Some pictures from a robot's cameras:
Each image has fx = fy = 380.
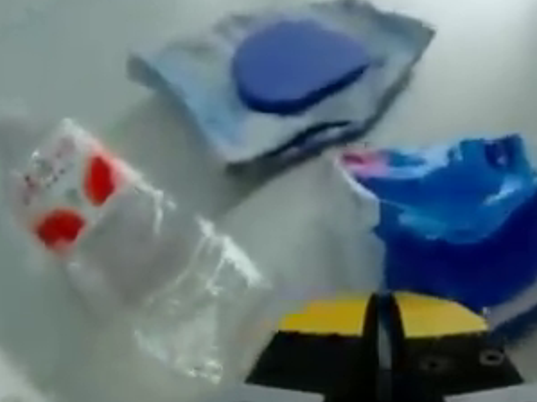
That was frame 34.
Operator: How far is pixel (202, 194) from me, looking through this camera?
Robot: 19.8 centimetres
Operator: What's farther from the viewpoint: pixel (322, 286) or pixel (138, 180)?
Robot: Pixel (322, 286)
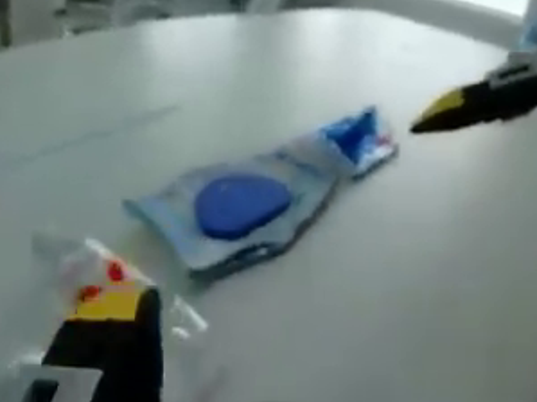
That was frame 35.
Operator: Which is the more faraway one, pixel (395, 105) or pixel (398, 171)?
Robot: Pixel (395, 105)
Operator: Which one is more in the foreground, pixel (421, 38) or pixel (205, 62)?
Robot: Pixel (205, 62)
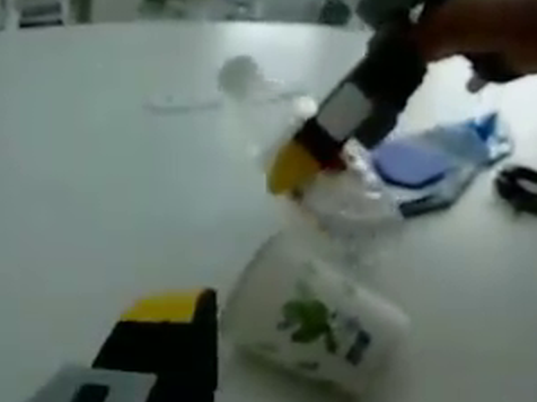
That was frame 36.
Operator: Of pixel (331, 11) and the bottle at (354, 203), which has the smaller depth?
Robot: The bottle at (354, 203)
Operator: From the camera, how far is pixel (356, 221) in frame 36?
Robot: 26.0 centimetres
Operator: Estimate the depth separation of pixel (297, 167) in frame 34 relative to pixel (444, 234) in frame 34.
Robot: 8.2 centimetres
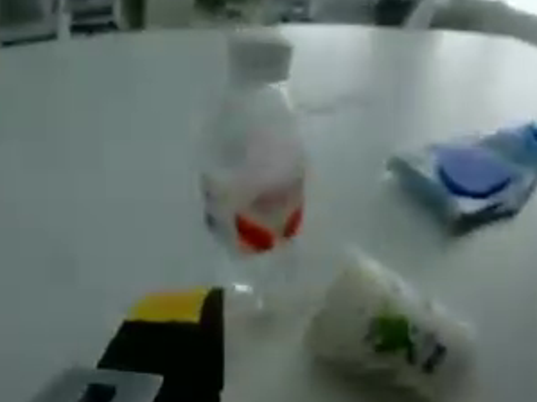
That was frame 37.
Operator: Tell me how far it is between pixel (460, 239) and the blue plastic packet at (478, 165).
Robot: 13.9 centimetres
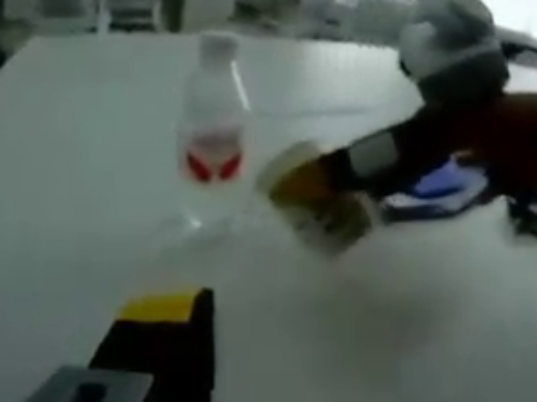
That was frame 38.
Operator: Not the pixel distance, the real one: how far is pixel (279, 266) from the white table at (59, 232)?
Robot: 20.7 centimetres
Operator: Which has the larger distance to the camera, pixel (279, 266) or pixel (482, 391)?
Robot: Pixel (279, 266)
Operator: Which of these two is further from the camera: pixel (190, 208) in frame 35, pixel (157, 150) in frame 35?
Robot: Pixel (157, 150) in frame 35
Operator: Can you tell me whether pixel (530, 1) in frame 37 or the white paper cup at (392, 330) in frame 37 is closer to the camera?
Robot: The white paper cup at (392, 330) in frame 37
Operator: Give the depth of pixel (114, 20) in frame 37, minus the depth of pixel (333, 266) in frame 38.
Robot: 221.5 centimetres
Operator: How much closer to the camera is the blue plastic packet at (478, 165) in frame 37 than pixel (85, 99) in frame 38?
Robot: 16.3 centimetres
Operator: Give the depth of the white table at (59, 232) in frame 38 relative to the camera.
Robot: 32.0 centimetres
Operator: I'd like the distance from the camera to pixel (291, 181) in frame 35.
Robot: 41.7 centimetres
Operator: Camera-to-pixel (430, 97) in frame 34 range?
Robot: 25.3 centimetres
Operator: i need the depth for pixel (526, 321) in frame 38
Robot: 26.8 centimetres
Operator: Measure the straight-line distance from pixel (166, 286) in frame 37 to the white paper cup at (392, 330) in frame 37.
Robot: 16.5 centimetres
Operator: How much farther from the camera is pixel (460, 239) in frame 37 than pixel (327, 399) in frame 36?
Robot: 12.9 centimetres
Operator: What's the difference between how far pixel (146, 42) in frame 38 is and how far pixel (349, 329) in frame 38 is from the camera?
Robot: 65.0 centimetres
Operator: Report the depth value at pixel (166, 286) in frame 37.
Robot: 27.2 centimetres
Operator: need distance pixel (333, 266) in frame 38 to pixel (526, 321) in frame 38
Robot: 18.2 centimetres
